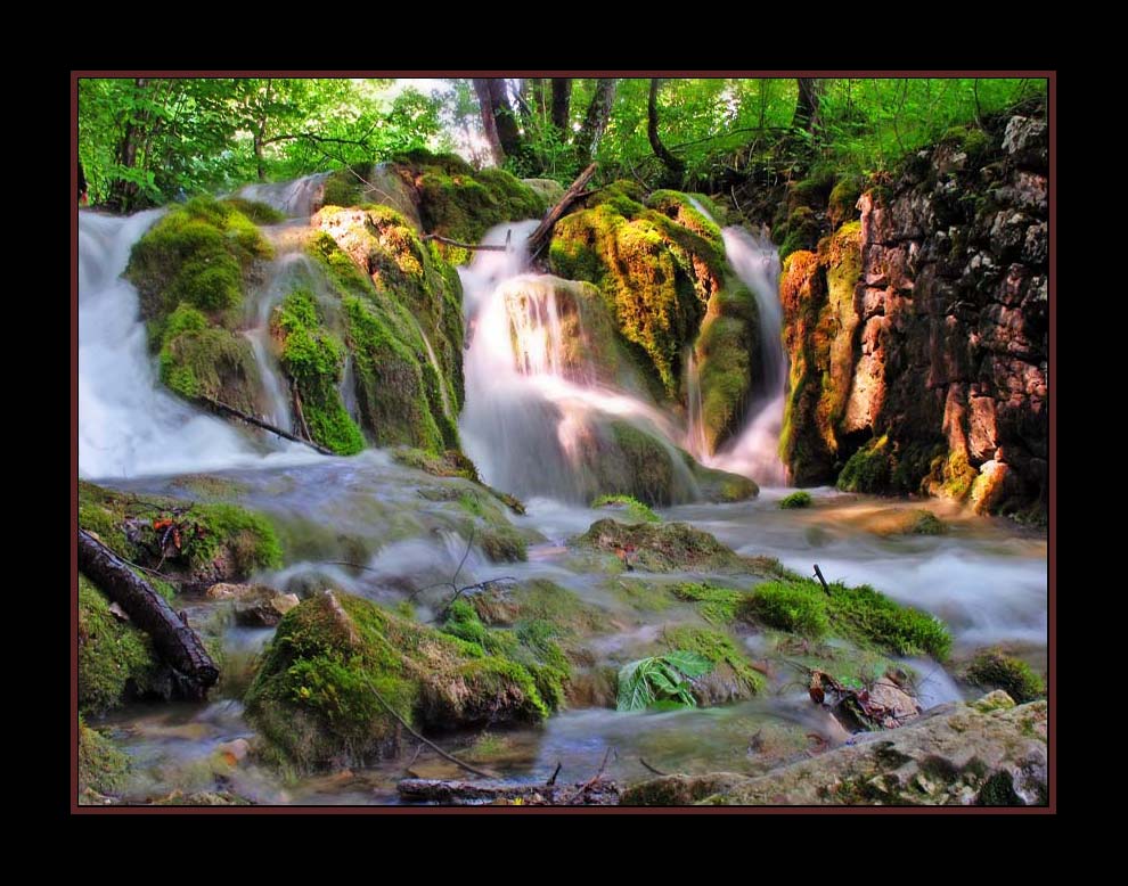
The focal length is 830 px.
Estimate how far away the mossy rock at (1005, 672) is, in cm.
368.6
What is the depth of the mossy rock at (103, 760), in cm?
225.3
